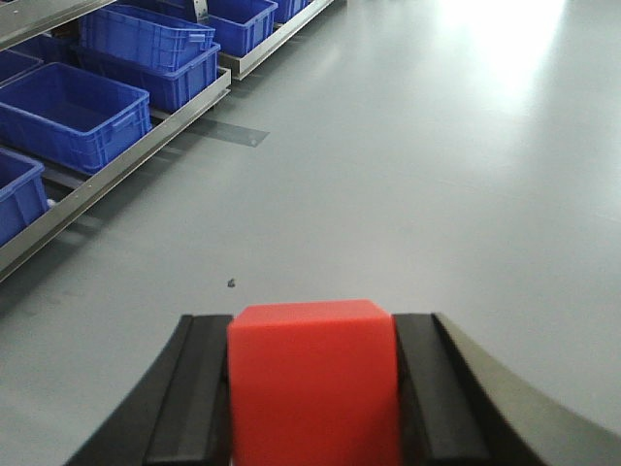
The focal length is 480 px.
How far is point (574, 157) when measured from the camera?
1863 mm

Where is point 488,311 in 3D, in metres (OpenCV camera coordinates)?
(0.488, 0.261, 1.324)

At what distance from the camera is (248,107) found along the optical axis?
2.324 meters

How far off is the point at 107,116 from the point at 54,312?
742mm

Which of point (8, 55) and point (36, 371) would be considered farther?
point (8, 55)

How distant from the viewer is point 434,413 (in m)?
0.089

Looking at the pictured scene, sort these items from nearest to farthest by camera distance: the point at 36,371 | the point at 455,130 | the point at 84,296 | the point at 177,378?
the point at 177,378, the point at 36,371, the point at 84,296, the point at 455,130

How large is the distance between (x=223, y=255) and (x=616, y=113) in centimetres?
180.7

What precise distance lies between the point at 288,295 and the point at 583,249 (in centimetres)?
91.6

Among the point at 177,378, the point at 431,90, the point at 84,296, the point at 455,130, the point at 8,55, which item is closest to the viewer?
the point at 177,378

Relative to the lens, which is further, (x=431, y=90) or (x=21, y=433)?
(x=431, y=90)

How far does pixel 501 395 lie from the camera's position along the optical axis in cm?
8.4

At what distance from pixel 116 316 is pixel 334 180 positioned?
35.29 inches

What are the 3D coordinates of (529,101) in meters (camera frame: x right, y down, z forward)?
(1.006, -0.529, 2.225)

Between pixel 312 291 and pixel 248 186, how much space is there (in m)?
0.587

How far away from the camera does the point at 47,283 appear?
1.493m

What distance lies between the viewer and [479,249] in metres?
1.511

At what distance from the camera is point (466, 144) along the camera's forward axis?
6.490 feet

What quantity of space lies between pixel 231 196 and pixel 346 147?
0.546 meters

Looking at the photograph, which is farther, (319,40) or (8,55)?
(319,40)

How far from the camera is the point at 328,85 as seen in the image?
245.9 cm

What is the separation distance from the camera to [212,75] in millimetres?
1985

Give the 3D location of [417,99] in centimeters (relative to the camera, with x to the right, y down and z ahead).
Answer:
(51.2, -56.0, 230.2)
